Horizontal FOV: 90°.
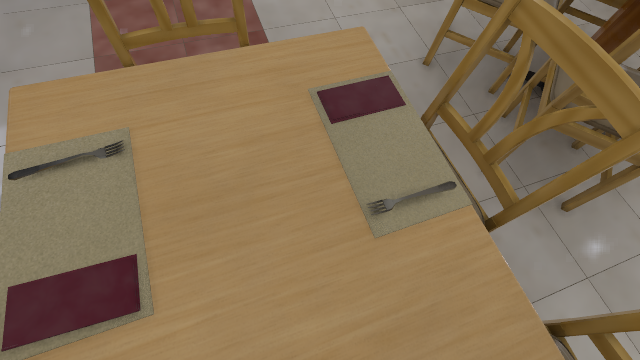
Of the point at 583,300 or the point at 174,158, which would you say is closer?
the point at 174,158

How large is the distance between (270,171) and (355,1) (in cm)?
187.0

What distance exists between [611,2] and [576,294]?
1.457 metres

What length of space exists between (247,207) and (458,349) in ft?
1.357

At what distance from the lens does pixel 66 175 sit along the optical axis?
572 millimetres

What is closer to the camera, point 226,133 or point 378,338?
point 378,338

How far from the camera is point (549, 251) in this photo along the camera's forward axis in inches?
55.11

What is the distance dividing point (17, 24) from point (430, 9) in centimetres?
238.5

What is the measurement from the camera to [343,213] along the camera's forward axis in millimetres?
588

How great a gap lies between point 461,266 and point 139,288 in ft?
1.740

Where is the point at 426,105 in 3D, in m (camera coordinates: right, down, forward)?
(0.568, -0.397, 1.720)

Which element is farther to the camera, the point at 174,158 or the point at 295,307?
the point at 174,158

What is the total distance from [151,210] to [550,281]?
1518mm

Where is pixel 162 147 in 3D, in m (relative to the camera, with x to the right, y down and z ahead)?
(-0.302, -0.062, 0.617)

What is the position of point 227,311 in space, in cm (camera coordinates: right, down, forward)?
(-14.3, 20.3, 49.7)

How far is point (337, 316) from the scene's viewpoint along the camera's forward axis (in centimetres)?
50.8

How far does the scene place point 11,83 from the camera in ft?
5.086

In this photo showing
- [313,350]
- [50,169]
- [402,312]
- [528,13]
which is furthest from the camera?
[528,13]

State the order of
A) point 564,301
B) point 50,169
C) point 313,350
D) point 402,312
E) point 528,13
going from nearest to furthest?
point 313,350 < point 402,312 < point 50,169 < point 528,13 < point 564,301

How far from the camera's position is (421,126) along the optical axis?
69.4 centimetres

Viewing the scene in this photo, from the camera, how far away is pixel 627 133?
0.603 m

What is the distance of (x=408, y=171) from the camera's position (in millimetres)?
639

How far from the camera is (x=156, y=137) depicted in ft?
2.054
